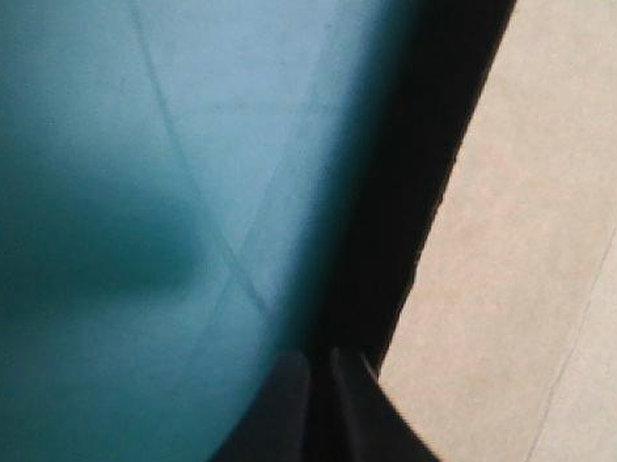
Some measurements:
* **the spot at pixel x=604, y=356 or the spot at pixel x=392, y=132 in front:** spot at pixel x=392, y=132
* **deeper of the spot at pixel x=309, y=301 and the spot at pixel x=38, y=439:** spot at pixel x=309, y=301
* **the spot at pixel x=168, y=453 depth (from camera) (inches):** 6.7
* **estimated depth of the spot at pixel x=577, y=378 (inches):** 9.6
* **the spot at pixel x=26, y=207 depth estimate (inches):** 5.4
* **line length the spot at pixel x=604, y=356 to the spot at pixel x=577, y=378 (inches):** 0.6
